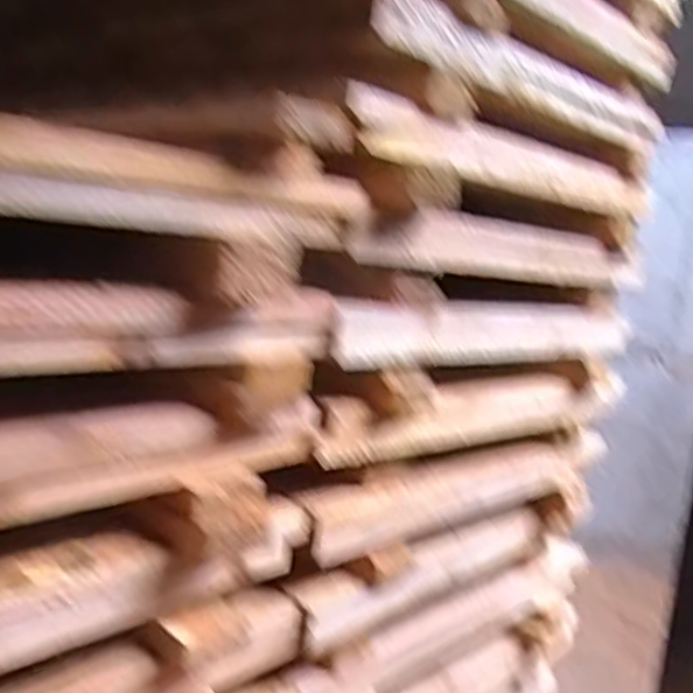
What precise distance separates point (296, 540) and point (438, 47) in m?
0.368

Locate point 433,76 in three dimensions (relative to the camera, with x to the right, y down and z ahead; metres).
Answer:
(0.063, -0.197, 0.543)

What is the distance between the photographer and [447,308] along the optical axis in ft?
2.057

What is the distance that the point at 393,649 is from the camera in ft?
2.240

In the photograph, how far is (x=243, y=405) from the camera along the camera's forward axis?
1.512 ft

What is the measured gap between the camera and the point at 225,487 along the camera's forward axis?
476 mm

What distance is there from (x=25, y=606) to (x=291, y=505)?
200 millimetres

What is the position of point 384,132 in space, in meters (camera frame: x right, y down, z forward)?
(0.026, -0.149, 0.519)

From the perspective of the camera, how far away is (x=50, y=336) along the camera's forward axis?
36.9 centimetres

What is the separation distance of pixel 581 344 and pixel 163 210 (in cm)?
52.8

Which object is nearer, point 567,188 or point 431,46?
point 431,46

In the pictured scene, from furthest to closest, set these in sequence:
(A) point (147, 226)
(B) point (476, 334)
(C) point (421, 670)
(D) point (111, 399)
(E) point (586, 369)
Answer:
(E) point (586, 369), (C) point (421, 670), (B) point (476, 334), (D) point (111, 399), (A) point (147, 226)

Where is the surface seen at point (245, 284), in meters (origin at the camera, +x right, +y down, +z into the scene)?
(-0.056, -0.035, 0.418)

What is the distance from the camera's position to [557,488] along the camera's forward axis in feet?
2.706

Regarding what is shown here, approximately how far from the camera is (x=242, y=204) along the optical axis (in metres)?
0.435

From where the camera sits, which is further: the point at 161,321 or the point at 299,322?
the point at 299,322

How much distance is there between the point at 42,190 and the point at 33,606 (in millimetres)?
213

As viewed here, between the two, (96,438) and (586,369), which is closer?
(96,438)

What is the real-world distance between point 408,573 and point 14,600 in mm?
363

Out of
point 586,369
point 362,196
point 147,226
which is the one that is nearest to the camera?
point 147,226

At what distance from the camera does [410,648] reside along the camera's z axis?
702 mm

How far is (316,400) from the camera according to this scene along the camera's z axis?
0.542 meters

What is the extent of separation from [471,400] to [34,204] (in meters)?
0.449
